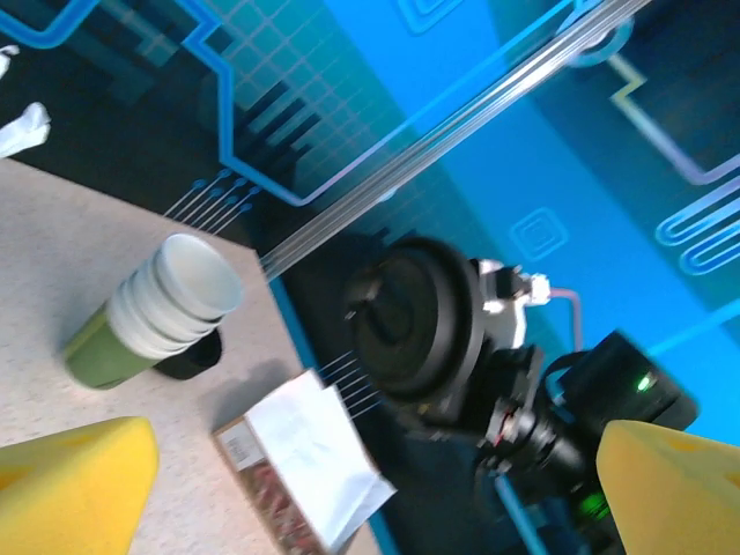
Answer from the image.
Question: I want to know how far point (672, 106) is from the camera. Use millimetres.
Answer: It's about 703 millimetres away.

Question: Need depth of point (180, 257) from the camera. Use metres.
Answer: It's about 0.418 metres away.

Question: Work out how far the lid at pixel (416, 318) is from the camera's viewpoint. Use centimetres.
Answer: The camera is 21.7 centimetres from the lid at pixel (416, 318).

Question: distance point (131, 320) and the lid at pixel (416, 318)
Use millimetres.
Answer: approx 291 millimetres

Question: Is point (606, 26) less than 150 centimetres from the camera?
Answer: Yes

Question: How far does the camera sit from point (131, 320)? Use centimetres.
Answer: Roughly 39.2 centimetres from the viewpoint.

